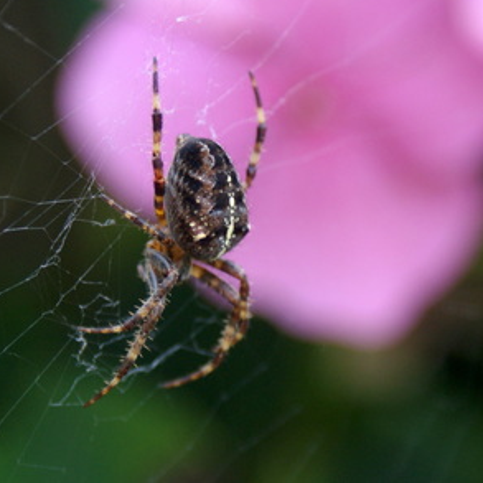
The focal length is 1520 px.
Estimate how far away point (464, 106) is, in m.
0.12
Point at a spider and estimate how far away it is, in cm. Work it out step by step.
Location: (190, 236)
Endpoints: (164, 384), (249, 75)
Size in the image = sqrt((249 - 164)^2 + (384 - 75)^2) = 320 px
Physical size ≈ 2.4 cm
Depth = focal length * physical size / size in the image = 1520 * 2.4 / 320 = 11.4 cm
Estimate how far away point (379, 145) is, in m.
0.12
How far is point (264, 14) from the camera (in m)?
0.12
